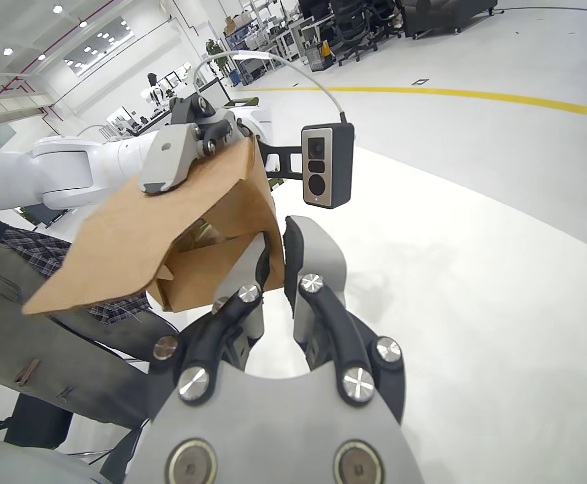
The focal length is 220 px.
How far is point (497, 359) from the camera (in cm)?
21.2
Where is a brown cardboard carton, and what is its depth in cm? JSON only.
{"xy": [139, 242], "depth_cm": 8.1}
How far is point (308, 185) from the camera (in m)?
0.19
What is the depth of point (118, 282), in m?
0.07
